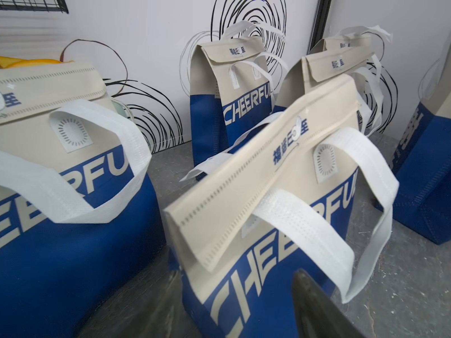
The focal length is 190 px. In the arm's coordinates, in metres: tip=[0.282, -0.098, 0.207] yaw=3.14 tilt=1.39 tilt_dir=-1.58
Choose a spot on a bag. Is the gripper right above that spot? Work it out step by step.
Bag: at (45, 270)
Spot straight below the gripper: (234, 312)
Offset right in the image ≈ -0.172 m
Offset up in the image ≈ 0.041 m
Image right, in the arm's axes = (cos(yaw), sin(yaw)) = (cos(3.14), sin(3.14)) = (-1.000, 0.002)
Image up, in the arm's axes = (-sin(yaw), cos(yaw)) = (-0.002, -1.000)
Move = offset right × image right + offset up × image up = -0.172 × (-1.000, 0.002) + 0.041 × (-0.002, -1.000) = (0.172, -0.041) m
New position = tip + move = (0.282, -0.098) + (0.172, -0.041) = (0.454, -0.139) m
Length of the move = √(0.172² + (-0.041)²) = 0.177 m
Lined up (within 0.02 m)? 0.177 ≥ 0.02, so no
